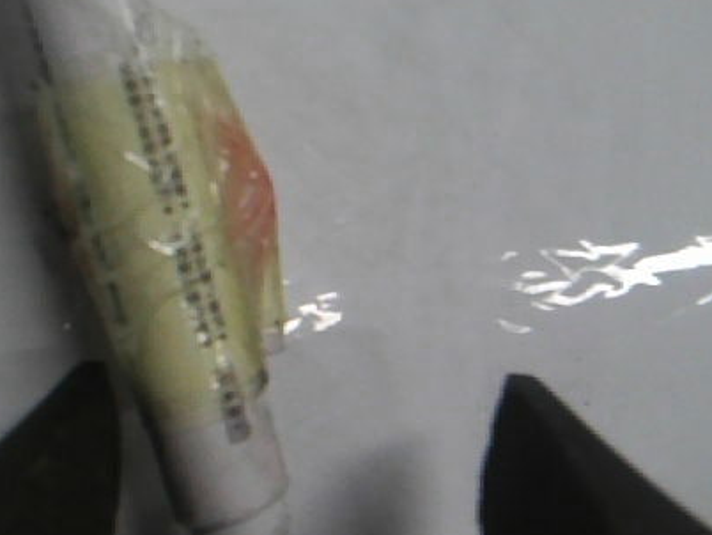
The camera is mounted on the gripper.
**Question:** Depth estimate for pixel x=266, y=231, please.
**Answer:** 128 millimetres.

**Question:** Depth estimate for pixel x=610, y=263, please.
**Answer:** 165 millimetres.

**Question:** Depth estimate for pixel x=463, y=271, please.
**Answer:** 152 millimetres.

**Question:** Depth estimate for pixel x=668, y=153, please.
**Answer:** 170 millimetres.

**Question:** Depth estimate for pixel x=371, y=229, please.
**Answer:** 145 millimetres.

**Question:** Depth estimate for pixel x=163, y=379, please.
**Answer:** 110 millimetres.

